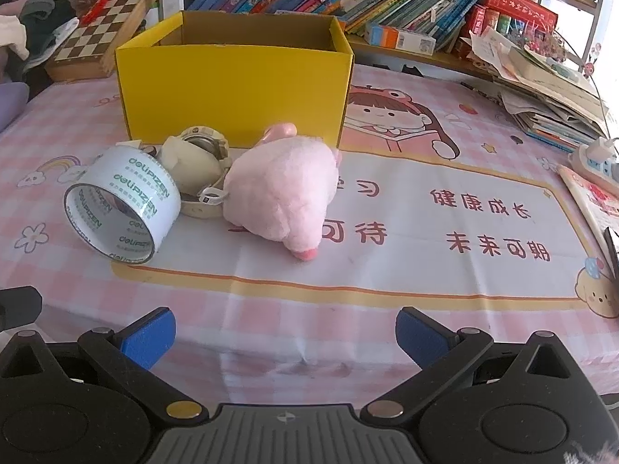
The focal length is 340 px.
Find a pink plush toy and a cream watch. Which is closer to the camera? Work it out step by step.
Pink plush toy: pixel (284, 194), depth ≈ 22.4 cm
Cream watch: pixel (197, 164), depth ≈ 28.2 cm
Comparison: 22.4 < 28.2
Closer to the camera: pink plush toy
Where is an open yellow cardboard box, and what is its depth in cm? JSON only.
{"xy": [234, 93], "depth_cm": 31.8}
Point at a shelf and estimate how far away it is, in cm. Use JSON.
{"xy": [442, 62], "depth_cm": 59.9}
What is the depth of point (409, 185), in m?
0.343
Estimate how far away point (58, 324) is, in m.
0.219
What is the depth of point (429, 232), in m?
0.294
